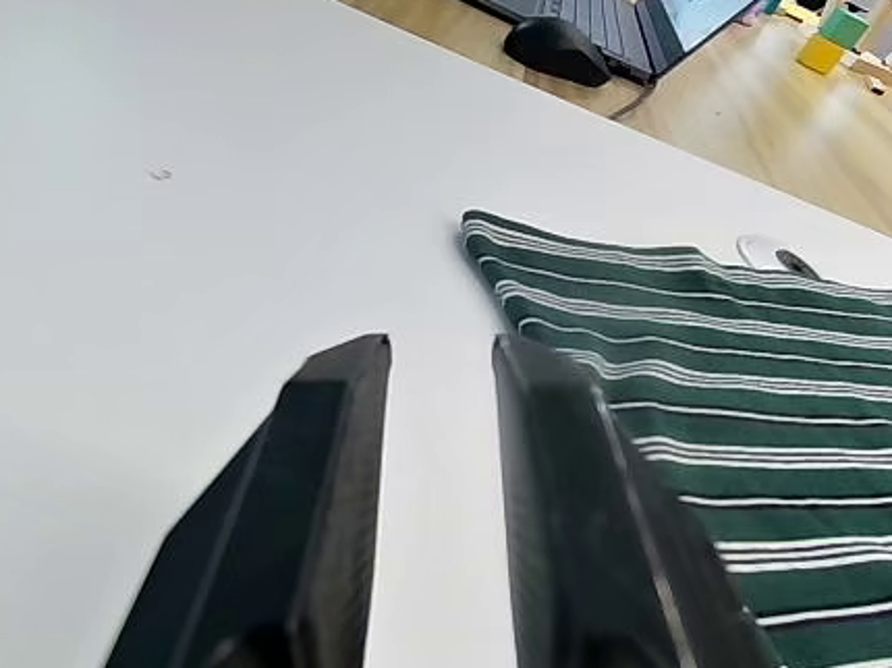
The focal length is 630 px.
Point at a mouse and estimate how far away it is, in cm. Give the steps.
Location: (552, 46)
Endpoints: (512, 32), (604, 62)
Apparent size = √((604 − 512)² + (62 − 32)²) = 97 px
Physical size ≈ 8.2 cm
Depth = focal length × physical size / apparent size = 630 × 8.2 / 97 = 53.3 cm
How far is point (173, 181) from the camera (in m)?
0.237
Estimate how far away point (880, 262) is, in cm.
42.0
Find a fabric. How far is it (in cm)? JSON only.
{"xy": [878, 494], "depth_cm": 24.0}
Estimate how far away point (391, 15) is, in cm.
48.6
